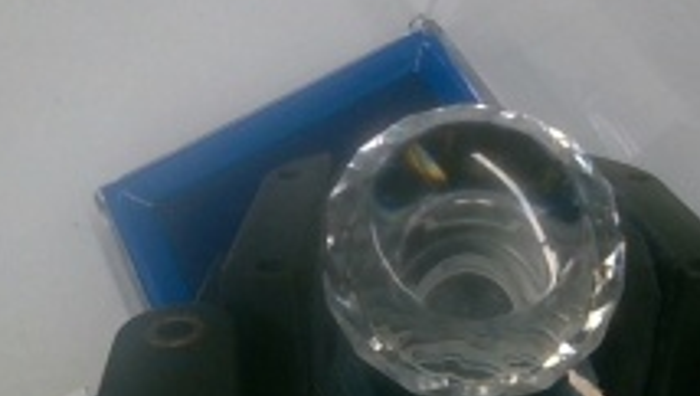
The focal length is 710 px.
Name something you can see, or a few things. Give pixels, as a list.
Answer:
- faceted clear crystal knob [469, 253]

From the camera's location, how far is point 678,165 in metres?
0.161

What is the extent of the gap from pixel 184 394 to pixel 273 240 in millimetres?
26

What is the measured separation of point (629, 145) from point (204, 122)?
10.4 cm

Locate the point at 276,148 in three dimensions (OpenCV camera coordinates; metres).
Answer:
(-0.016, -0.011, 0.159)

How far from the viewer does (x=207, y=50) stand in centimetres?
19.1

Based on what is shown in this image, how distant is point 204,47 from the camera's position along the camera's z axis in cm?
19.1

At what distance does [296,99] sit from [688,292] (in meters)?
0.105

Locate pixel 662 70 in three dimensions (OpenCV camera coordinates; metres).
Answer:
(0.078, -0.032, 0.172)

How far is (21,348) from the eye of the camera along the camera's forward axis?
6.39 inches

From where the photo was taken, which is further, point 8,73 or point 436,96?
point 8,73

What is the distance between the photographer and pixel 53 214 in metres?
0.176

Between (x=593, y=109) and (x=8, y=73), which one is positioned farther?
(x=8, y=73)

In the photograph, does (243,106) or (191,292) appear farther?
(243,106)

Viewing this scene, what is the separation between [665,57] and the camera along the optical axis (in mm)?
173

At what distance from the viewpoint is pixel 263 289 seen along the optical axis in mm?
79

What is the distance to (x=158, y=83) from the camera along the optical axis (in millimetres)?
188
